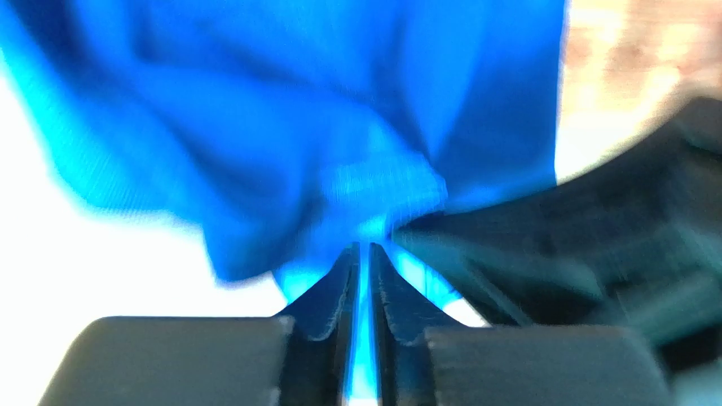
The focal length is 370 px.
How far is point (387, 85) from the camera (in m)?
0.14
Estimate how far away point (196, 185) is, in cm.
12.5
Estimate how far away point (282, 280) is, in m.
0.15
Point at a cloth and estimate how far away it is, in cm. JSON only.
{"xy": [299, 122], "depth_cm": 13.1}
